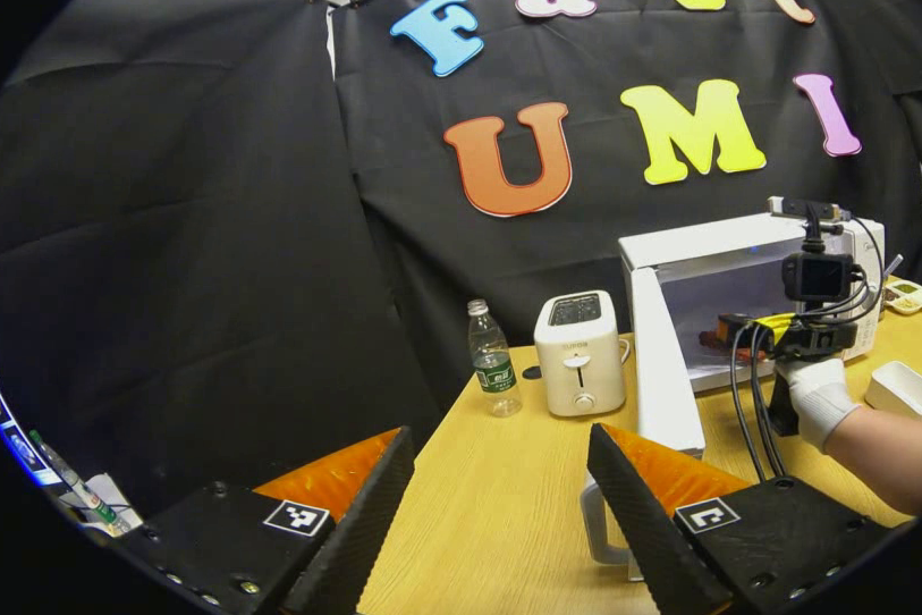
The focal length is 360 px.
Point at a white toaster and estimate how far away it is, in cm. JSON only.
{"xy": [580, 354], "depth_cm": 46.2}
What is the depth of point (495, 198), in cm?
82.2
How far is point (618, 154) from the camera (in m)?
0.790
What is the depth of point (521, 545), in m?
0.269
